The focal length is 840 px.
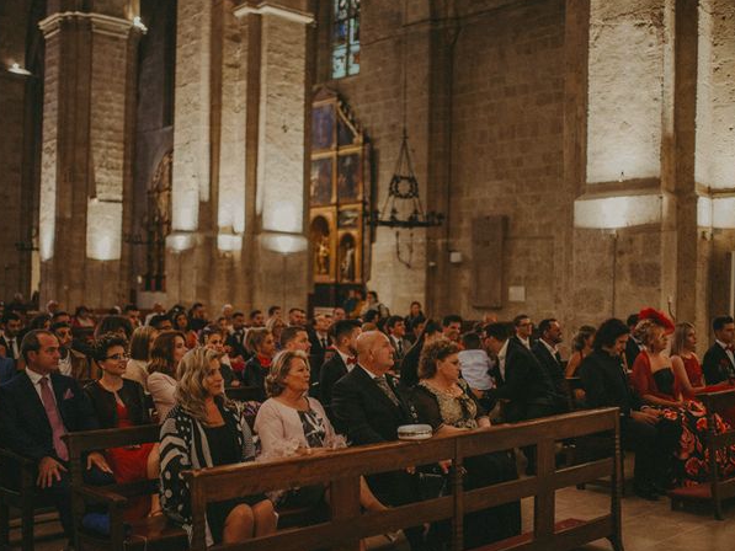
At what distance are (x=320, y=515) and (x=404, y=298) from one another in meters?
14.3

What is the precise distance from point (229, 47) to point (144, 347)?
10284 millimetres

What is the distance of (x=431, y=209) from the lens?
62.3 feet

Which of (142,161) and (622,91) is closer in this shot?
(622,91)

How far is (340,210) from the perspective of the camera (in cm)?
2063

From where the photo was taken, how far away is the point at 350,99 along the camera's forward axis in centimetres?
2132

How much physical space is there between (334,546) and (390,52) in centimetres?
1744

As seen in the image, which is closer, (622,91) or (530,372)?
(530,372)

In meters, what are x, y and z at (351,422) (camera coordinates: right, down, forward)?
(-0.10, 0.88, 5.02)

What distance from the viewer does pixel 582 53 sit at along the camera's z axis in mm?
10833

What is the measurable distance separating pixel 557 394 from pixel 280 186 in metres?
8.87

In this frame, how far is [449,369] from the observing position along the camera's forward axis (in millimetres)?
5357

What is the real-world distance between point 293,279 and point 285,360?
10778 mm

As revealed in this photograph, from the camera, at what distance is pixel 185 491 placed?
426cm

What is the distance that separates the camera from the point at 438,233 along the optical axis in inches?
747

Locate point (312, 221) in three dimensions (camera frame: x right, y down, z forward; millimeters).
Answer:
(-1405, -1358, 21246)

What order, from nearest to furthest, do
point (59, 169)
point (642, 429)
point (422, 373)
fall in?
1. point (422, 373)
2. point (642, 429)
3. point (59, 169)

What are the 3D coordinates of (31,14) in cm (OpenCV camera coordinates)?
(-1011, -787, 2515)

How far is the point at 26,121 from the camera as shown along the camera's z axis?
1012 inches

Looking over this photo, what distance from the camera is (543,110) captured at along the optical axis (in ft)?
57.3

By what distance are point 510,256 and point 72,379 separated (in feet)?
44.5

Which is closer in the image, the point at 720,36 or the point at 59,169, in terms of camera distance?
the point at 720,36

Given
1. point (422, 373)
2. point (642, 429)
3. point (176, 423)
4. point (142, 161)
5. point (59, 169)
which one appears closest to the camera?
point (176, 423)
